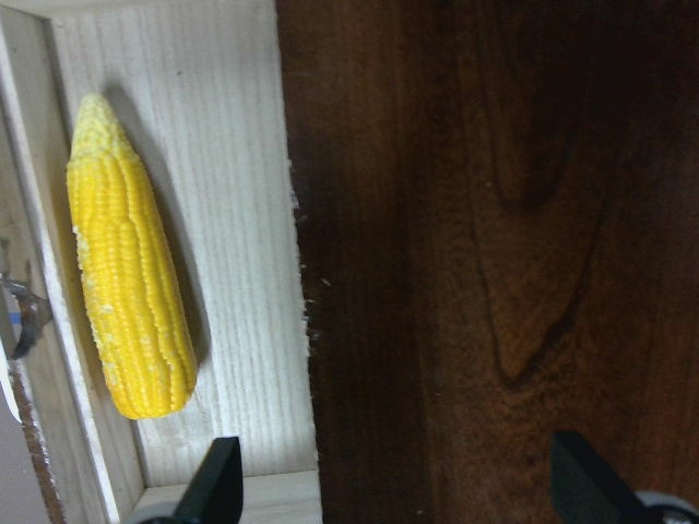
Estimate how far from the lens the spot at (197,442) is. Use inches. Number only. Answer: 13.7
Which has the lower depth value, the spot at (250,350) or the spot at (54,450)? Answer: spot at (54,450)
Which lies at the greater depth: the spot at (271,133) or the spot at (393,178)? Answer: spot at (271,133)
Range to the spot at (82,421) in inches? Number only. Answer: 11.8
